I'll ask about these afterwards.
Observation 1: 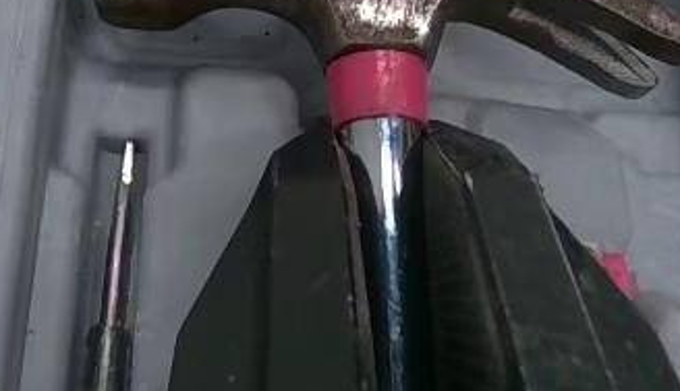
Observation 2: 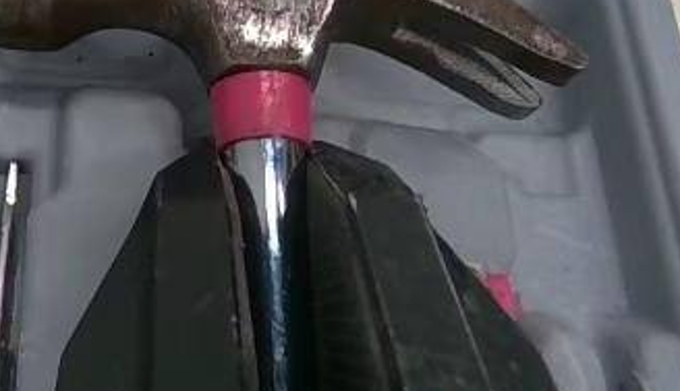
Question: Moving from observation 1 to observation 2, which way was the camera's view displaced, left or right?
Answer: right

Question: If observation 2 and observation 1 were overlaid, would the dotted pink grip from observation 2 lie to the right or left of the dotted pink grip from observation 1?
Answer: left

